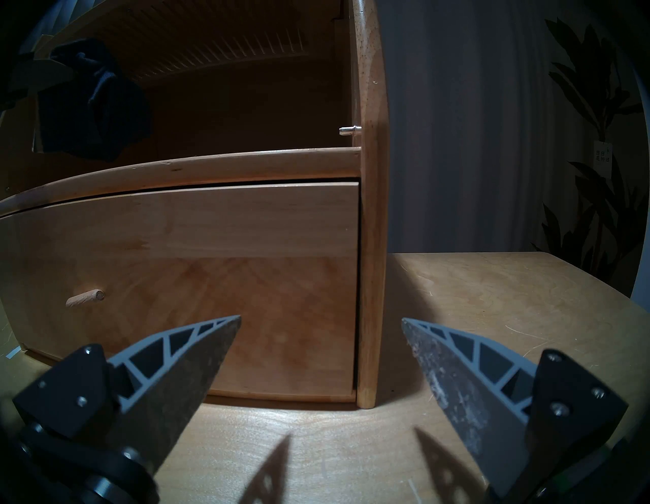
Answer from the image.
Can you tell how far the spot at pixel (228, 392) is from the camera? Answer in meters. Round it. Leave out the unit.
0.17
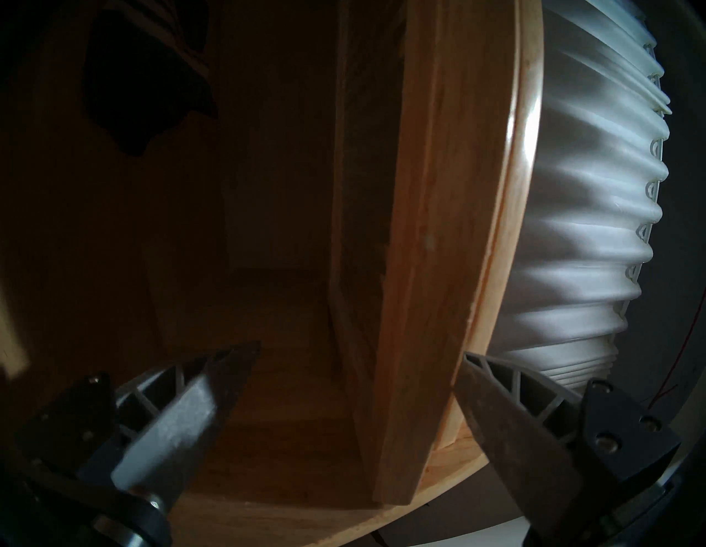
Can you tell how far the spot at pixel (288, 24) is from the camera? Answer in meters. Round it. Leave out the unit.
0.27
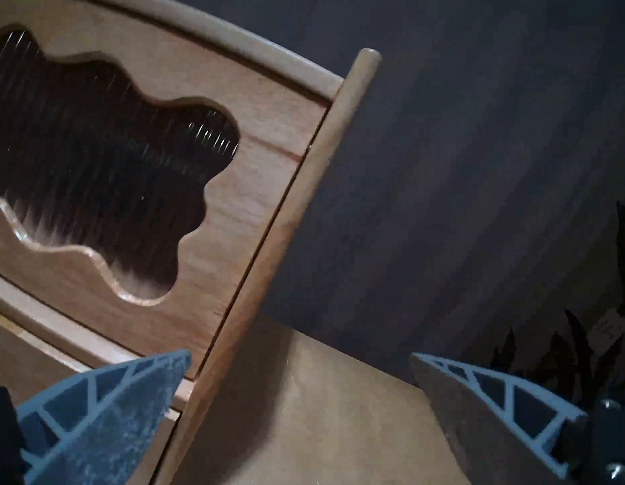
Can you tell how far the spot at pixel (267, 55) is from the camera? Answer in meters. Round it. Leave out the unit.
0.17
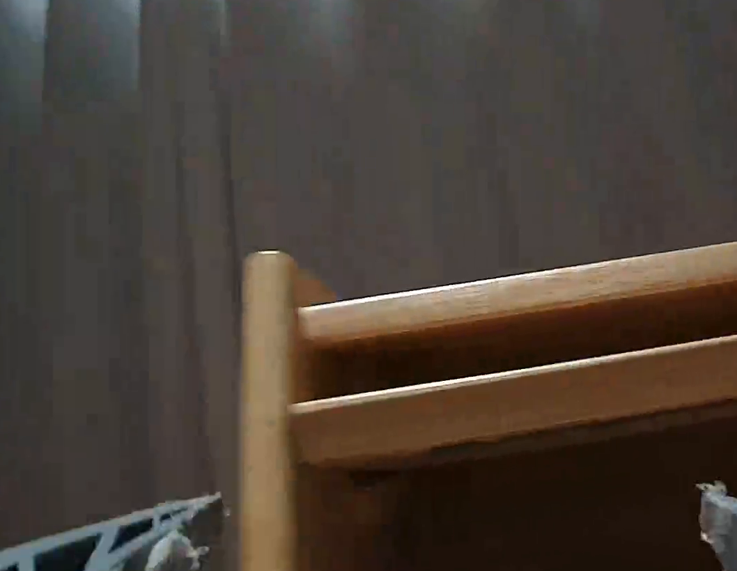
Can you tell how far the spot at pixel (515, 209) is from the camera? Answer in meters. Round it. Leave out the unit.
1.09
